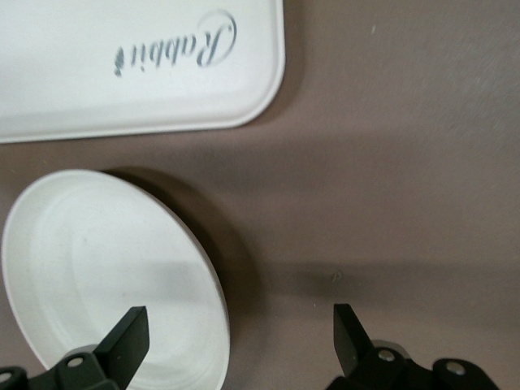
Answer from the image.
gripper has to go right for the plate at column 93, row 247? True or false? Answer: False
How far is the plate at column 93, row 247 in front of your fingers, counting only the direction they point? Answer: Roughly 8.0 centimeters
